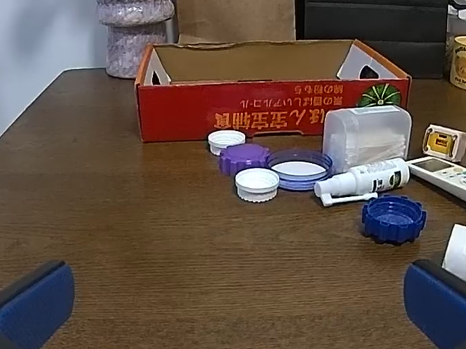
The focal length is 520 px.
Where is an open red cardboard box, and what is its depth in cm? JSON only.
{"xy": [244, 108], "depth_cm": 60.4}
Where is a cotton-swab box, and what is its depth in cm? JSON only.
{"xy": [367, 136], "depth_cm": 50.8}
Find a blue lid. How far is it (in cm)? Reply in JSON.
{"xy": [393, 219], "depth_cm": 43.0}
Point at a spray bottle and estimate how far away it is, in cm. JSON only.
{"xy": [365, 179], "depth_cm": 47.3}
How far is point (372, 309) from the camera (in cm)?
33.8
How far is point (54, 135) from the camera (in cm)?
63.5
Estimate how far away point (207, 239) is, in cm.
42.3
